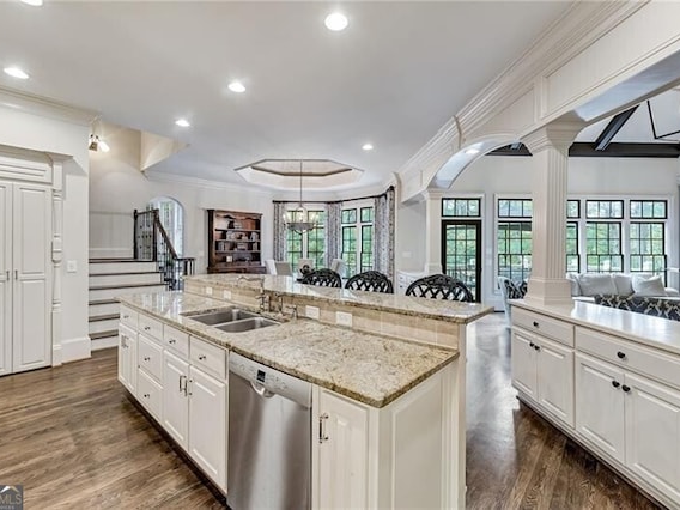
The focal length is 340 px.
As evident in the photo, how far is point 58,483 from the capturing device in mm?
1988

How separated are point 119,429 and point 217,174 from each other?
596 cm

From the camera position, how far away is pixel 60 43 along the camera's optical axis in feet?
8.77

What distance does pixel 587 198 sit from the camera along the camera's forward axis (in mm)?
7898

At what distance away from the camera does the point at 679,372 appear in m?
1.79

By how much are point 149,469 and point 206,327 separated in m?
0.97

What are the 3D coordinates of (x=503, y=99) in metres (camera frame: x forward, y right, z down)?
(3.33, 1.56, -1.48)

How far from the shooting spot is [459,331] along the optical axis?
173 centimetres

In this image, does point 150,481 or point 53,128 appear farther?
point 53,128

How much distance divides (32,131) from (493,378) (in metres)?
5.74

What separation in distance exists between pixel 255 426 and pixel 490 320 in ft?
20.8

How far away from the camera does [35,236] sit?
3.68 meters

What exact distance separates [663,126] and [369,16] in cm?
807

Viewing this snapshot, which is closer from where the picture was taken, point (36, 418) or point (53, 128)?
point (36, 418)

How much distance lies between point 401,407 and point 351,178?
25.7 ft

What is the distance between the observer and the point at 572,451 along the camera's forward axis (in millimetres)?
2441

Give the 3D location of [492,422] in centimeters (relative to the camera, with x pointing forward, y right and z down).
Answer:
(287, 126, 138)

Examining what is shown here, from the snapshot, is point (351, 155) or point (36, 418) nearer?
point (36, 418)

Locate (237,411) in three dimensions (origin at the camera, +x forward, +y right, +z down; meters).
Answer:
(1.74, -0.52, 0.79)

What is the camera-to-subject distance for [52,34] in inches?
101

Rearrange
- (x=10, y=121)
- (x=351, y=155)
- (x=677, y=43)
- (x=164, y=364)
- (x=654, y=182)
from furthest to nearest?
(x=654, y=182)
(x=351, y=155)
(x=10, y=121)
(x=164, y=364)
(x=677, y=43)

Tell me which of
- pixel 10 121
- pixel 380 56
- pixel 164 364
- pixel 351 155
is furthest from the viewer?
pixel 351 155

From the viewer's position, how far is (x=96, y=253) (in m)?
6.64
